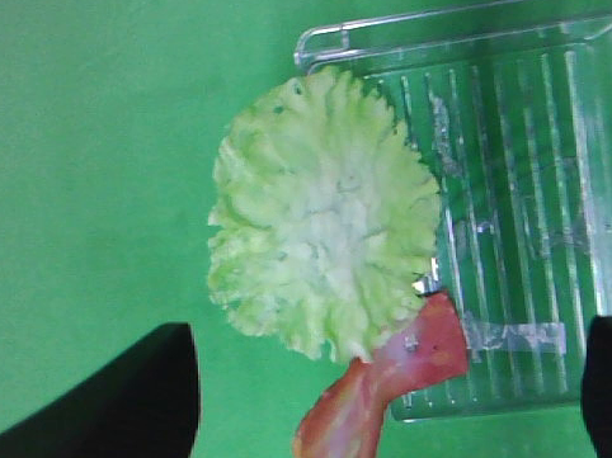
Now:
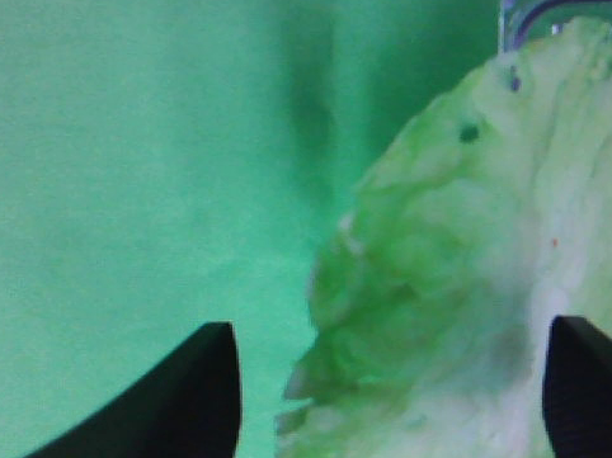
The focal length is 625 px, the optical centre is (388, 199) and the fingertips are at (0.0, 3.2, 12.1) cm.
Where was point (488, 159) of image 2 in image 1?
[291, 121]
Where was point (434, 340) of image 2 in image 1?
[283, 209]
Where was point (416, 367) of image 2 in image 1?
[276, 220]
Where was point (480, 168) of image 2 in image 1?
[287, 124]
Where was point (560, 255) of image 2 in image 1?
[359, 185]
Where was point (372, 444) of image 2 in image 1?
[260, 267]
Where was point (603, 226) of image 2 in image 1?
[393, 180]
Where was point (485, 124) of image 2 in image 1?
[287, 106]
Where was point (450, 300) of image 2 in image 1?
[287, 188]
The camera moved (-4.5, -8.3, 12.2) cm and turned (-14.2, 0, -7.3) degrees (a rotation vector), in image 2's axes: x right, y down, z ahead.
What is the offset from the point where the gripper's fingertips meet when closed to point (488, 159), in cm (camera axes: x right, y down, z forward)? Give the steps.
In image 1: (291, 121)
Lens distortion: small
Corrected for the turn = (291, 121) rotated by (14.2, 0, 7.3) degrees = (306, -57)
Parallax in y = -57 - 159 = -216 px
Pixels from centre = -57 - 199 = -256 px
Depth = (focal length * move down - pixels from centre * move ahead) / parallax = (625 * (-8.3) - (-256) * 12.2) / (-216) = (-5187.5 - (-3123.2)) / (-216) = -2064.3 / (-216) = 9.6 cm
Right of the camera = (x - centre x) * depth / focal length = (488 - 388) * 9.6 / 625 = 1.5 cm
Down from the camera = (y - centre y) * depth / focal length = (159 - 199) * 9.6 / 625 = -0.6 cm
Offset = (right, down, depth) - fingertips = (1.5, -0.6, 9.6) - (0.0, 3.2, 12.1) = (1.5, -3.8, -2.5) cm
Would the fingertips close on that exact spot? no
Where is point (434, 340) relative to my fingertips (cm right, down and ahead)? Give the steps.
In image 1: (283, 209)
Lens distortion: small
Corrected for the turn = (283, 209) rotated by (14.2, 0, 7.3) degrees = (290, 38)
Parallax in y = 38 - 340 = -302 px
Pixels from centre = 38 - 199 = -161 px
Depth = (focal length * move down - pixels from centre * move ahead) / parallax = (625 * (-8.3) - (-161) * 12.2) / (-302) = (-5187.5 - (-1964.2)) / (-302) = -3223.3 / (-302) = 10.7 cm
Right of the camera = (x - centre x) * depth / focal length = (434 - 388) * 10.7 / 625 = 0.8 cm
Down from the camera = (y - centre y) * depth / focal length = (340 - 199) * 10.7 / 625 = 2.4 cm
Offset = (right, down, depth) - fingertips = (0.8, 2.4, 10.7) - (0.0, 3.2, 12.1) = (0.8, -0.8, -1.4) cm
Would the fingertips close on that exact spot? maybe
